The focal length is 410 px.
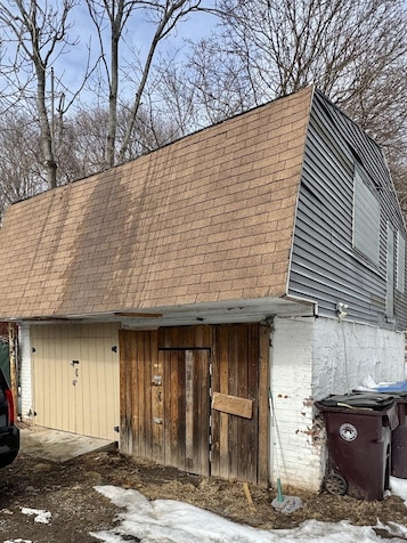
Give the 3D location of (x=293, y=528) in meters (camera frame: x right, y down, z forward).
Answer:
(0.93, 2.64, 3.73)

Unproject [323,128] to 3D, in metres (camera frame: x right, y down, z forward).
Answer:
(1.54, -1.76, 5.72)

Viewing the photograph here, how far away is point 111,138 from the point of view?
1372cm

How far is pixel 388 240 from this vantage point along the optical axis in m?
9.22

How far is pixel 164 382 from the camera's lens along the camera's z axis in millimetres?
6028

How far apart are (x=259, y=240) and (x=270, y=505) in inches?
121

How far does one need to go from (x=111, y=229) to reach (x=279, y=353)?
10.7ft

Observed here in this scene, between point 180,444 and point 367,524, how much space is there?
279 centimetres

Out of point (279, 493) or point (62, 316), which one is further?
point (62, 316)

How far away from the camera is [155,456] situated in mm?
5953

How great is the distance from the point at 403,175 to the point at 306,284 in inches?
491

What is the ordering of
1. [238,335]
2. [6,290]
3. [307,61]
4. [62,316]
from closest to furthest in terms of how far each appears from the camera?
[238,335], [62,316], [6,290], [307,61]

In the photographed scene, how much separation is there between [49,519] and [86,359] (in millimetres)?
3790

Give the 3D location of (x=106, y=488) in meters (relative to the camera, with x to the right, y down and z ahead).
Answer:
(-1.24, 2.76, 4.71)

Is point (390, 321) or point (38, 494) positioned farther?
point (390, 321)

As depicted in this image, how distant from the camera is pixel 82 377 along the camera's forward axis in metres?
7.43

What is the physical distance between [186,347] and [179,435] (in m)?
1.33

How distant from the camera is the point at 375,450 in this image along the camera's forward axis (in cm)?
441

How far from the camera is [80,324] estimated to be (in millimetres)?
7607

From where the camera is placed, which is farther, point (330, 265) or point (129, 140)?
point (129, 140)

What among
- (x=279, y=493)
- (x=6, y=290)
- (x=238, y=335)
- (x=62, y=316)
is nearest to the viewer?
(x=279, y=493)

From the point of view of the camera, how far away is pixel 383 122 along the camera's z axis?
14.3m

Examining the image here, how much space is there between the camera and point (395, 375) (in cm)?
929
